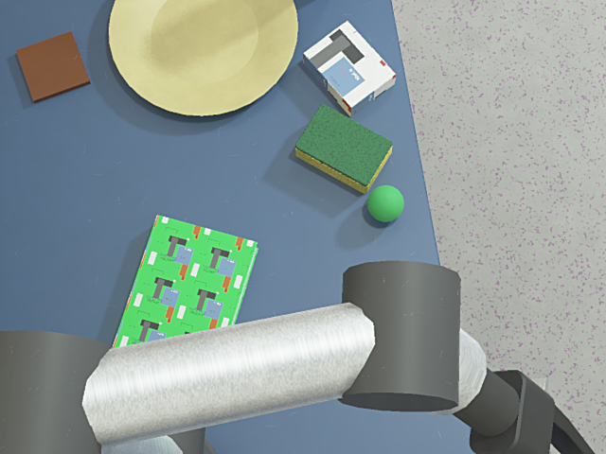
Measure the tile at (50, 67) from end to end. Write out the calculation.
Real span: about 7.3 cm
Edge pixels: (25, 77), (81, 57)
Apparent span = sqrt((81 - 25)^2 + (77 - 57)^2) = 59 px
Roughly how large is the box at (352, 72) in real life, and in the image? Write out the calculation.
Real span: about 9.7 cm
Edge pixels: (323, 39), (375, 98)
Apparent span = sqrt((375 - 323)^2 + (98 - 39)^2) = 79 px
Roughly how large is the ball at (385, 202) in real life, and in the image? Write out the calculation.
Real span: about 4.2 cm
Edge pixels: (372, 216), (398, 190)
Apparent span = sqrt((398 - 372)^2 + (216 - 190)^2) = 37 px
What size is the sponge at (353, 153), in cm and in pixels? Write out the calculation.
Real span: about 10.2 cm
Edge pixels: (305, 127), (380, 168)
Apparent span = sqrt((380 - 305)^2 + (168 - 127)^2) = 85 px
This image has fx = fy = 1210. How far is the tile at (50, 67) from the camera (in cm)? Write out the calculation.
Distance = focal length * real span / apparent span = 1210 * 7.3 / 59 = 149.7 cm
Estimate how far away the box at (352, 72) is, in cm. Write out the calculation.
Distance = focal length * real span / apparent span = 1210 * 9.7 / 79 = 148.6 cm
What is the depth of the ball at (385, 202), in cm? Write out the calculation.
Distance = focal length * real span / apparent span = 1210 * 4.2 / 37 = 137.4 cm
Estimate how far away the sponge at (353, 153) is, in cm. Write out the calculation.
Distance = focal length * real span / apparent span = 1210 * 10.2 / 85 = 145.2 cm
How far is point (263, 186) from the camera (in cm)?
145.7
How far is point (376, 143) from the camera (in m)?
1.435
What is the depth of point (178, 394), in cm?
84.6
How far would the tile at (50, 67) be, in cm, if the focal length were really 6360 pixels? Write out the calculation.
Distance = focal length * real span / apparent span = 6360 * 7.3 / 59 = 786.9 cm
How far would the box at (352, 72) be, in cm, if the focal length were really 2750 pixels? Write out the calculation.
Distance = focal length * real span / apparent span = 2750 * 9.7 / 79 = 337.7 cm
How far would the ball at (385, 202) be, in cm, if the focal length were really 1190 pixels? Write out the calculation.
Distance = focal length * real span / apparent span = 1190 * 4.2 / 37 = 135.1 cm
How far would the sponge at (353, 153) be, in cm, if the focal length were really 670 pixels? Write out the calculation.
Distance = focal length * real span / apparent span = 670 * 10.2 / 85 = 80.4 cm
